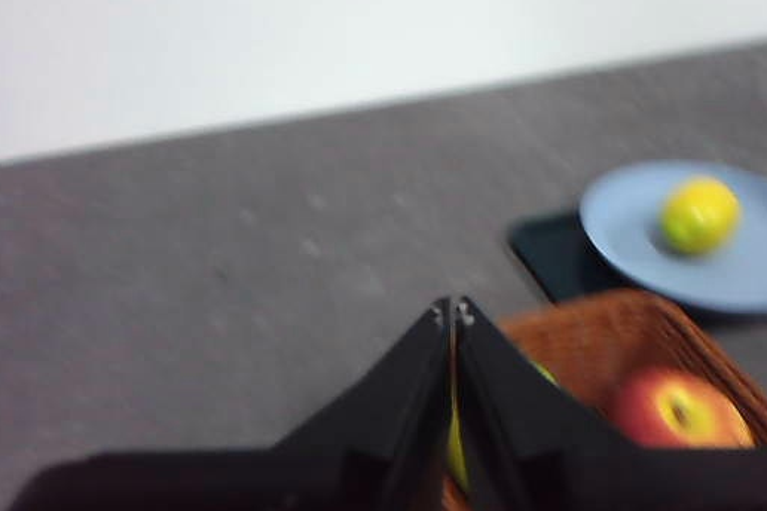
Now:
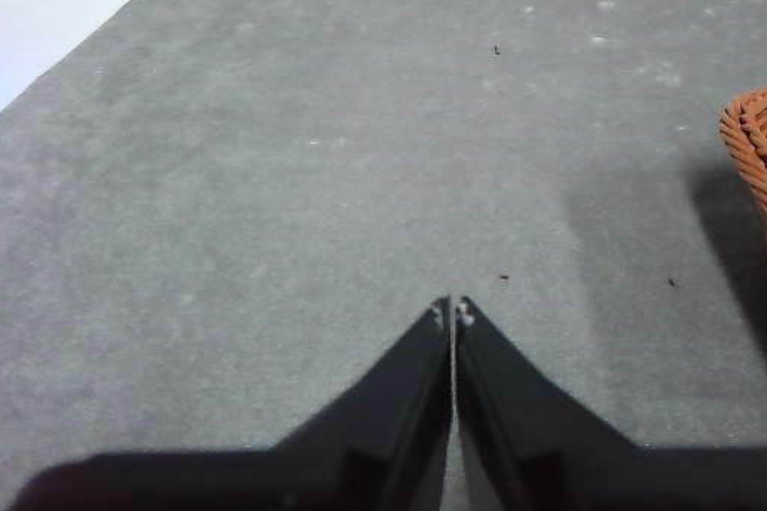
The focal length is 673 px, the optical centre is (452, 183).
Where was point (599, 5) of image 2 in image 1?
[310, 202]
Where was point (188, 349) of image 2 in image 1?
out of view
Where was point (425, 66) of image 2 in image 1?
[150, 304]
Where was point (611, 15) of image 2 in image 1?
[322, 214]
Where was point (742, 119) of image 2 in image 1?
hidden
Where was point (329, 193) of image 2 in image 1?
hidden
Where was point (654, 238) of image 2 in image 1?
hidden
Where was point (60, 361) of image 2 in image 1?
out of view
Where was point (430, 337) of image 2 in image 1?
on the gripper
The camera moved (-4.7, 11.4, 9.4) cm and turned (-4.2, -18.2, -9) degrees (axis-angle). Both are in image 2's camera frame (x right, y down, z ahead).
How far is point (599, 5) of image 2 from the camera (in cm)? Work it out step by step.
Match in image 1: (310, 202)
Lens distortion: small
Corrected for the turn = (310, 202) rotated by (4.2, 18.2, 9) degrees = (528, 147)
Shift in y = 147 - 5 = 142 px
Pixels from centre = 147 - 183 = -36 px
Depth = (focal length · move down - pixels from centre · move ahead) / shift = (673 · 11.4 - (-36) · 9.4) / 142 = (7672.2 - (-338.4)) / 142 = 8010.6 / 142 = 56.4 cm
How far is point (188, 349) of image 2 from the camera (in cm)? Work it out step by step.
Match in image 1: out of view, so can't triangulate
Depth by eye ≈ 27.9 cm
